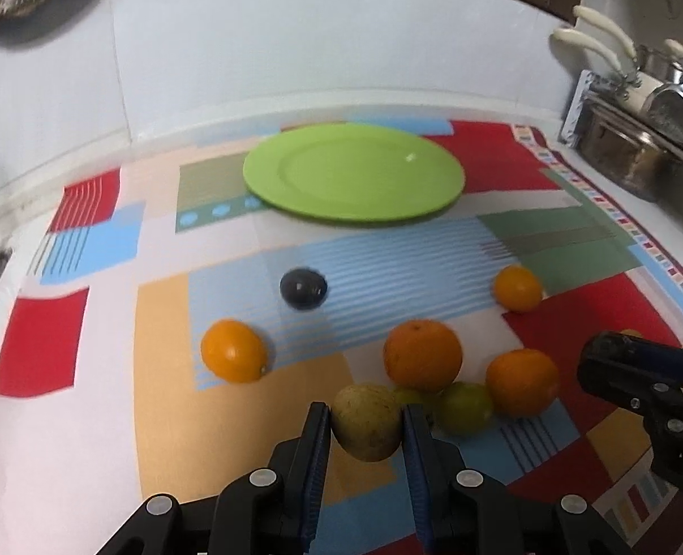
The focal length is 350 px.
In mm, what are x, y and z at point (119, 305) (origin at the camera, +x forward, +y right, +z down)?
(218, -164, 15)

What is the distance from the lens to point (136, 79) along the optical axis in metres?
0.308

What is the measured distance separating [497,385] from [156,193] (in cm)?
35.8

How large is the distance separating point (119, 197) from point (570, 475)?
18.36 inches

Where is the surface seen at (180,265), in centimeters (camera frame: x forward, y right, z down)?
(24.8, -12.4, -1.2)

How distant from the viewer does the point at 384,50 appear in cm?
38.7

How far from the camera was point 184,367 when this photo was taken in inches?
7.26

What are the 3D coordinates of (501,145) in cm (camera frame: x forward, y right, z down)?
(45.2, 23.1, -20.4)

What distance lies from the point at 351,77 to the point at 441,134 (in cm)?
14.6

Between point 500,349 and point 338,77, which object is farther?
point 338,77

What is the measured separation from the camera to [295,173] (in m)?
0.339

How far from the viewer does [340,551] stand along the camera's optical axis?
0.382ft

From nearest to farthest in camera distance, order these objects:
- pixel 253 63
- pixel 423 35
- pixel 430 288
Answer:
1. pixel 430 288
2. pixel 253 63
3. pixel 423 35

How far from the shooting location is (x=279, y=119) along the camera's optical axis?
401 millimetres

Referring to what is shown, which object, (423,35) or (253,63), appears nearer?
(253,63)

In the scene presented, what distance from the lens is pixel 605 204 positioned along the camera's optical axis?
37.7cm

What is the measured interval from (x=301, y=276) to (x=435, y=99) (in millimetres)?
394

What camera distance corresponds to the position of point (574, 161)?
48.3 centimetres

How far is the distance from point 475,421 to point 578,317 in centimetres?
14.5

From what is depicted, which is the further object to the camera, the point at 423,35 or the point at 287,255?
the point at 423,35

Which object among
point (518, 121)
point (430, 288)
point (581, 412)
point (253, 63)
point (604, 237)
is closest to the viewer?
point (581, 412)

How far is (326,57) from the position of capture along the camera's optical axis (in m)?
0.376

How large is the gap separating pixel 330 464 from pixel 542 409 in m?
0.111
